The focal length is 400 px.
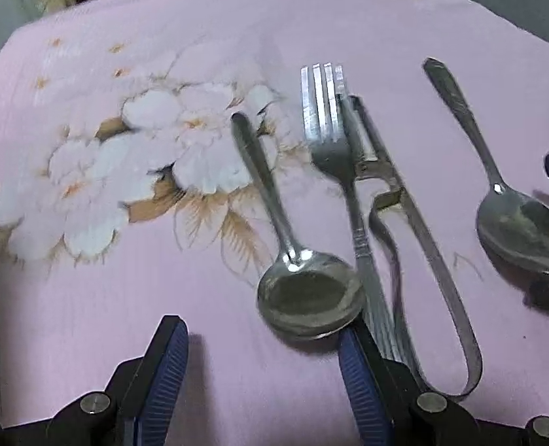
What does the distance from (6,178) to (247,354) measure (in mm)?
178

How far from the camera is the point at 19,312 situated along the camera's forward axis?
141 millimetres

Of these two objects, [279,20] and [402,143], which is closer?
[402,143]

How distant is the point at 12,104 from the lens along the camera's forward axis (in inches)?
9.73

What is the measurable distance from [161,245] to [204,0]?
0.859 feet

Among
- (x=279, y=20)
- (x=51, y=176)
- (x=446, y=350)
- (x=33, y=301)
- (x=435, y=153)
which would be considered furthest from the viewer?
(x=279, y=20)

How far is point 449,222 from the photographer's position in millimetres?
149

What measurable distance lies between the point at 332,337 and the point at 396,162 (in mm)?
87

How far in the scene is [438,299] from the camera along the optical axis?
0.422ft

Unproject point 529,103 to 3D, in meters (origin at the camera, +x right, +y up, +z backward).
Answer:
(0.149, 0.070, -0.194)

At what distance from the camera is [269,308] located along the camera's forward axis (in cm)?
12.7

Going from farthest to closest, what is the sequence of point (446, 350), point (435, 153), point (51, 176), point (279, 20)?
1. point (279, 20)
2. point (51, 176)
3. point (435, 153)
4. point (446, 350)

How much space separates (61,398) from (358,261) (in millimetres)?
118

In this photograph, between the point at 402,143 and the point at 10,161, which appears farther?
the point at 10,161

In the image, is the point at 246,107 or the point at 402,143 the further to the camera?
the point at 246,107

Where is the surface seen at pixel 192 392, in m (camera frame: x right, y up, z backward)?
(-0.026, -0.054, -0.118)

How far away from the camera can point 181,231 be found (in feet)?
0.524

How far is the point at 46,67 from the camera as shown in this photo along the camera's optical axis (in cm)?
27.4

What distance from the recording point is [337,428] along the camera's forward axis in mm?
106

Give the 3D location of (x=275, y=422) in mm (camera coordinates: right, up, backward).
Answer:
(1, -59, -110)

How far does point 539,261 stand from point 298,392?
0.097 m

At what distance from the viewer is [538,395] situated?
101 millimetres

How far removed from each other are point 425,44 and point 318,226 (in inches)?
6.85
